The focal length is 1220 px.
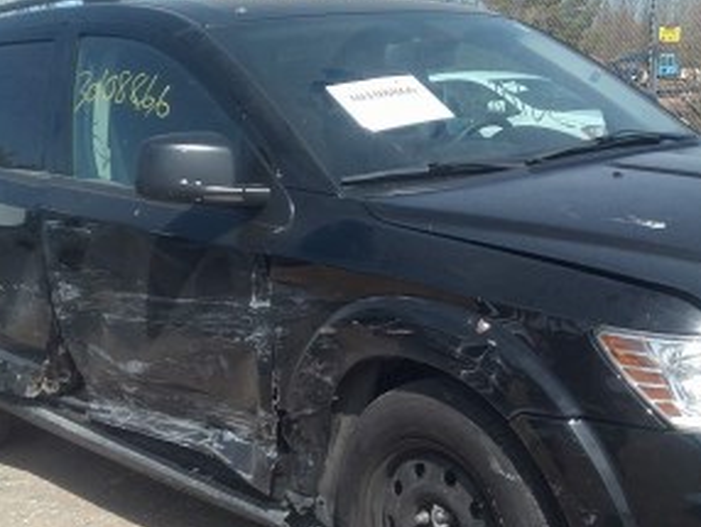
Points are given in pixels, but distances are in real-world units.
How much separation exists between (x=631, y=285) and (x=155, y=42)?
2014 mm

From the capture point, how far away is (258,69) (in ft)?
12.3

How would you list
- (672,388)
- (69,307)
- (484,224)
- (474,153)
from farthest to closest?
(69,307), (474,153), (484,224), (672,388)

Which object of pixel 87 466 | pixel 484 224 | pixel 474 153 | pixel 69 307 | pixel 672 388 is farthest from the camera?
pixel 87 466

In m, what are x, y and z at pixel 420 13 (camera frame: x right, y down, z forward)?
(0.25, -0.88, 4.40)

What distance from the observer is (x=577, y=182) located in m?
3.37

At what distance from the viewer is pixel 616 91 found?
4.51m

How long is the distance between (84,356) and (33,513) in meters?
0.91

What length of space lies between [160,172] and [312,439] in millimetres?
849

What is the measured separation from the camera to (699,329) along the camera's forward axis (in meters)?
2.57

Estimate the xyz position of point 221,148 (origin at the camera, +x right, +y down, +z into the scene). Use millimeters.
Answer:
(-355, -317, 3470)

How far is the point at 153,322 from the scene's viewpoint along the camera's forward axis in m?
3.96

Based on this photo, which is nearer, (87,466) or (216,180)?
(216,180)

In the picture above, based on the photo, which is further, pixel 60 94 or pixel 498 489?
pixel 60 94

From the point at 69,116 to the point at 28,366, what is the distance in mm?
966

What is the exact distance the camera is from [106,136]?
4.26 metres

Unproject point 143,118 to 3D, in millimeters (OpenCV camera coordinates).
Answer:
(-668, -463, 4068)

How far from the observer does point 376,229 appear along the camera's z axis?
3217mm

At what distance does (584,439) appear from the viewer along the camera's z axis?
2662 mm

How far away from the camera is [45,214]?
4391 millimetres

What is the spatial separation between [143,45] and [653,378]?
2244 mm

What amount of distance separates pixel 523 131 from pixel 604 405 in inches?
55.7
